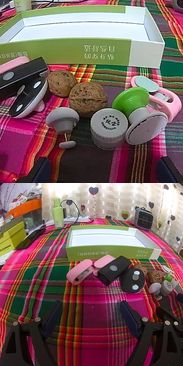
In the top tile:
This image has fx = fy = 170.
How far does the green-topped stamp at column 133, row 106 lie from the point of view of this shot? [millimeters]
124
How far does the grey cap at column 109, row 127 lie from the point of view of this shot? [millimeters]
117
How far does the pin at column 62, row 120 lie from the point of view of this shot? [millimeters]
124
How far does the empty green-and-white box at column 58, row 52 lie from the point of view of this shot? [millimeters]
198
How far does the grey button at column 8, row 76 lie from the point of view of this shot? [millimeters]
167
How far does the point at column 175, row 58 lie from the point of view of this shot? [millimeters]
212
